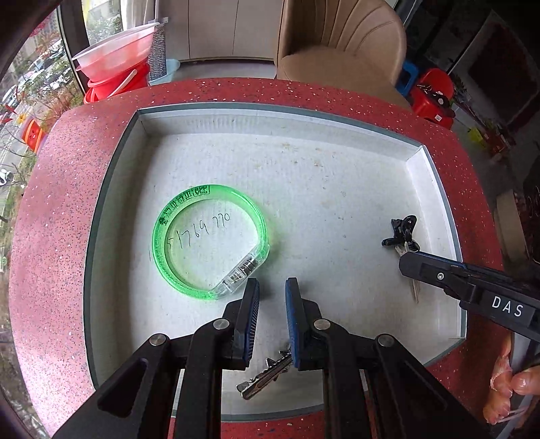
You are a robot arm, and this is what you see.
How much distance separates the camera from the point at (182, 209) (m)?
0.137 m.
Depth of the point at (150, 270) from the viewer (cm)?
12.1 cm.
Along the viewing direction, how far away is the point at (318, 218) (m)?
0.155 m, roughly.
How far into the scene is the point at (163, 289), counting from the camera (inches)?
Roughly 4.7 in.
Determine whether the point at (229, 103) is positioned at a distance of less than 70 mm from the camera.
Nope
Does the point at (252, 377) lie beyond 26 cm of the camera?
Nope
